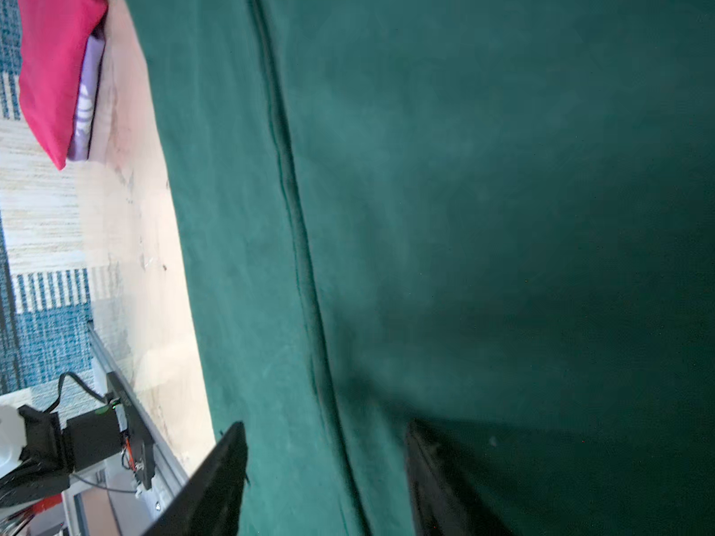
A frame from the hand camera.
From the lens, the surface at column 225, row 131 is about 12.1 cm away.
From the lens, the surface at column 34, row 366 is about 52.4 cm away.
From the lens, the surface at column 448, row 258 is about 7.9 cm away.
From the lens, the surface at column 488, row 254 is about 7.5 cm away.
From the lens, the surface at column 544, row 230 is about 6.8 cm away.
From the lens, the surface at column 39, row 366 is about 53.1 cm away.
